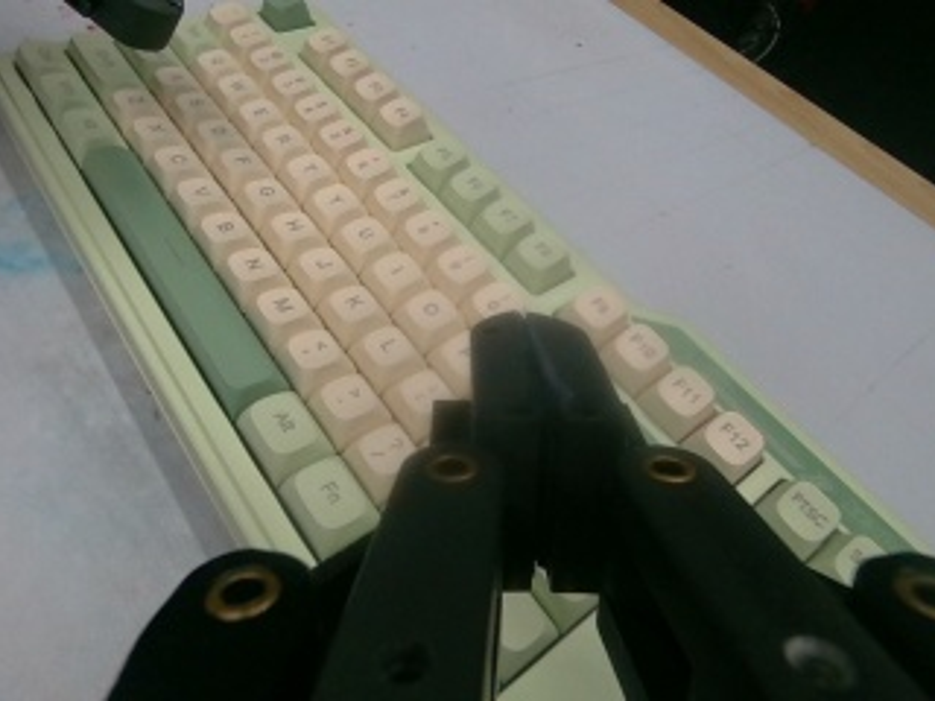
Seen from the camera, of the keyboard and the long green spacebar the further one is the keyboard.
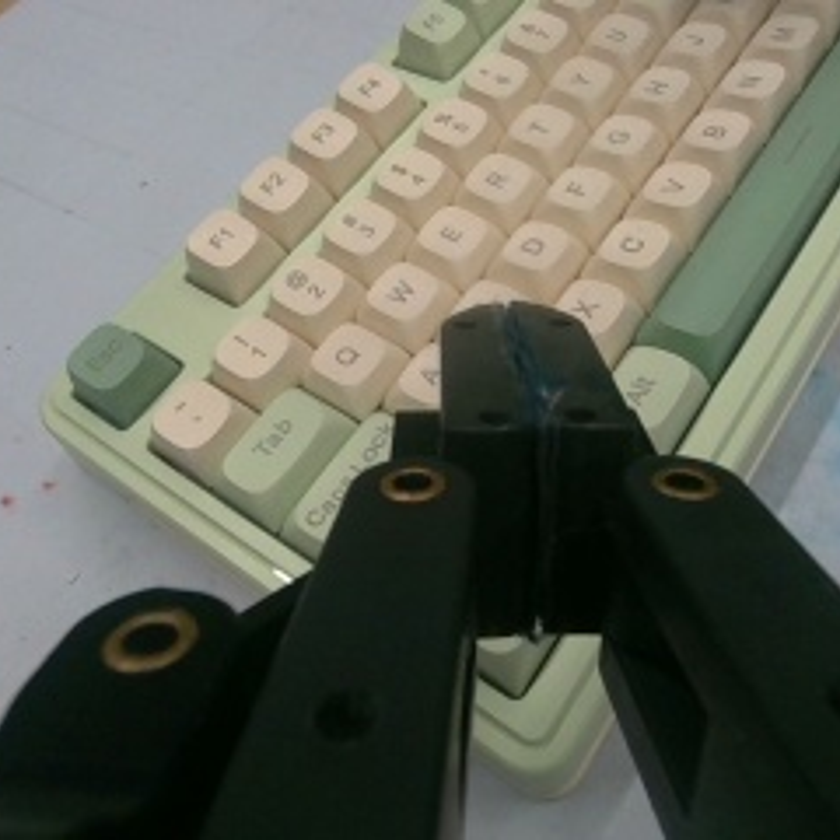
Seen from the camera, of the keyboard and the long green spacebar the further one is the keyboard.
